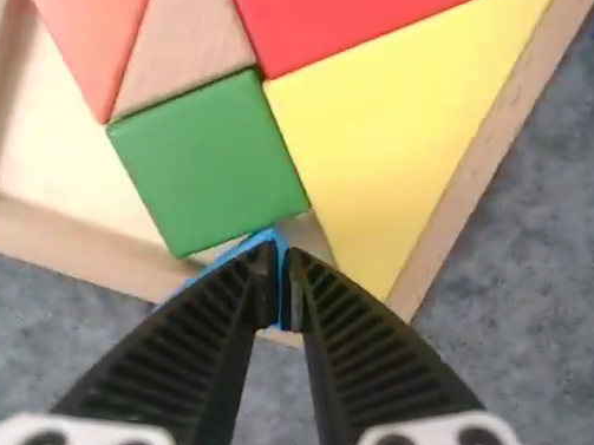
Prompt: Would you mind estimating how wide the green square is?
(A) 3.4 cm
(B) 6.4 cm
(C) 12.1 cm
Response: (A) 3.4 cm

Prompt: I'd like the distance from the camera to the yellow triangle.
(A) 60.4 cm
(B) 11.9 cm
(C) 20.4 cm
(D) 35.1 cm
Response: (B) 11.9 cm

